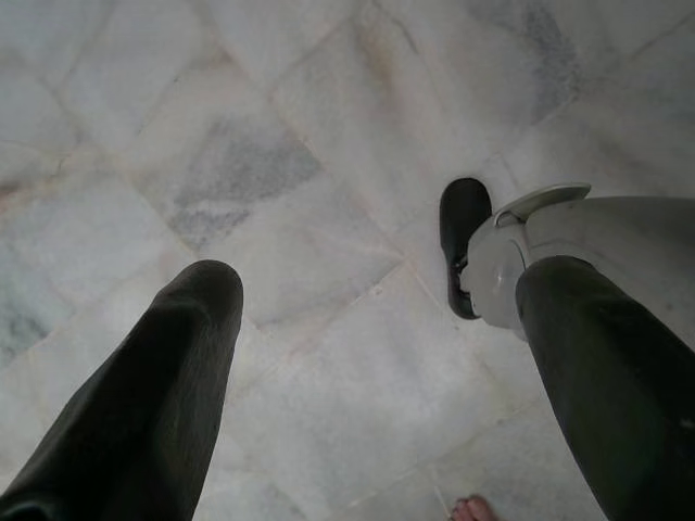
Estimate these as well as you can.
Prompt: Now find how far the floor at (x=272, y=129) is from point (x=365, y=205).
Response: They're about 17.0 cm apart.

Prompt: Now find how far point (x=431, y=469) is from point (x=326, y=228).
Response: They're about 38.4 cm apart.

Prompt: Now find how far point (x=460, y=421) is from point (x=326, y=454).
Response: They're about 20.7 cm apart.

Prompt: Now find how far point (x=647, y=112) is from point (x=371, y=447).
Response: They're about 58.7 cm apart.

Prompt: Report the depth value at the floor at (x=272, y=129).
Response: About 62.4 cm.

